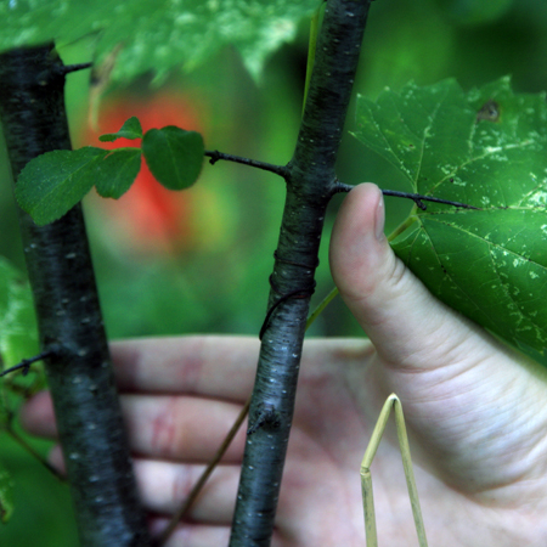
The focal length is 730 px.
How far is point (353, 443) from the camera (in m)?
0.36
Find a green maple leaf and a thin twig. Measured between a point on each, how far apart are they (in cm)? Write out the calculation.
Green maple leaf: at (534, 218), depth: about 24.7 cm
Thin twig: at (409, 196), depth: about 23.4 cm
Offset across the image: about 4.4 cm
Depth offset = 24.7 - 23.4 = 1.3 cm
Total distance = sqrt(offset across the image^2 + depth offset^2) = sqrt(4.4^2 + 1.3^2) = 4.6 cm
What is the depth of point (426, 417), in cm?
30.7
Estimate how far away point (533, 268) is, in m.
0.24
